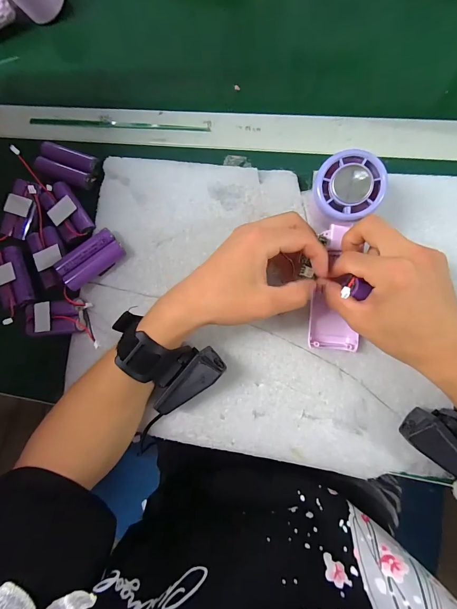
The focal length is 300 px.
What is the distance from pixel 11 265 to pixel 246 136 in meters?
0.291

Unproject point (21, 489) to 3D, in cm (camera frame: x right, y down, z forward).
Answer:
(-17.9, 16.0, 26.3)

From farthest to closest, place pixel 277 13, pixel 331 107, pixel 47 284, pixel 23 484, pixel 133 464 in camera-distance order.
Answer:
pixel 331 107
pixel 277 13
pixel 133 464
pixel 47 284
pixel 23 484

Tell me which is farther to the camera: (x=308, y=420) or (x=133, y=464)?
(x=133, y=464)

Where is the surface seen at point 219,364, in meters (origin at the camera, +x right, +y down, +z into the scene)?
(-0.008, 0.053, 0.268)

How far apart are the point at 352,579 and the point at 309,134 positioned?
393 mm

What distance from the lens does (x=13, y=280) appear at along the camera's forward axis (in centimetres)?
32.6

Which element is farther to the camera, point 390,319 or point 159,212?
point 159,212

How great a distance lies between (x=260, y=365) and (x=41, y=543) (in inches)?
9.43

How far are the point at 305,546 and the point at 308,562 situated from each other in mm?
12

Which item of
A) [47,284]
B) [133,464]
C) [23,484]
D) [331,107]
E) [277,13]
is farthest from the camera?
[331,107]

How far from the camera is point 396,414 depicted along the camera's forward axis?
27.0cm

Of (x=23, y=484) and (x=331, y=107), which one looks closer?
(x=23, y=484)

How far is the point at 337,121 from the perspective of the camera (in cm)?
31.3

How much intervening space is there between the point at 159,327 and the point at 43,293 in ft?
0.570

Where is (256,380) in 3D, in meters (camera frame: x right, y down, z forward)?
(0.027, 0.072, 0.290)

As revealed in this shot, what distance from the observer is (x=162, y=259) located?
0.316 meters

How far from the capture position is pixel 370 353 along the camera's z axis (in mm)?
280

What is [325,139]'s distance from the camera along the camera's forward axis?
1.031ft

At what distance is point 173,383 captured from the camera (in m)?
0.262

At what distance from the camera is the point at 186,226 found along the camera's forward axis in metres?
0.317

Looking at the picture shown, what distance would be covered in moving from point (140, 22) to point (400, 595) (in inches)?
35.48

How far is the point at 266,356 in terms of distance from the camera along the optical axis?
290 millimetres
